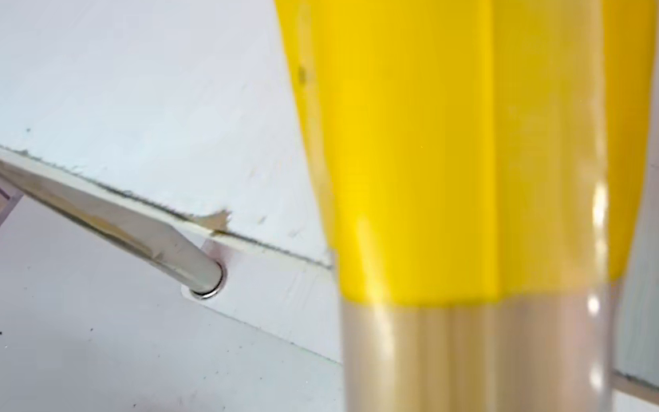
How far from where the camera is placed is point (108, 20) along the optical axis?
0.22 m

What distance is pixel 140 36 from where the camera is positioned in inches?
8.41

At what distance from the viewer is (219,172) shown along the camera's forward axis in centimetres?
17.9

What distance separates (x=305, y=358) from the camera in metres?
0.51

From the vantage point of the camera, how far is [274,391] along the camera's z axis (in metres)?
0.51

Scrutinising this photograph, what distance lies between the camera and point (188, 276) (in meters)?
0.46

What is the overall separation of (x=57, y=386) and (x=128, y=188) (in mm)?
444

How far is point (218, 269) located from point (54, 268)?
0.22m

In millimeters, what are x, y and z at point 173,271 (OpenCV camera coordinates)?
(-106, 40, 447)

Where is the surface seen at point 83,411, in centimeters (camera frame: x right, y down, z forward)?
(-19.4, 15.3, 55.6)

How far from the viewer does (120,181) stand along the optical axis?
7.40 inches

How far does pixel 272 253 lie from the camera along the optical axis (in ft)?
0.55

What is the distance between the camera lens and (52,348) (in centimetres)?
58.9

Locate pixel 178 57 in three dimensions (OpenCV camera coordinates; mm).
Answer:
(-52, -51, 205)
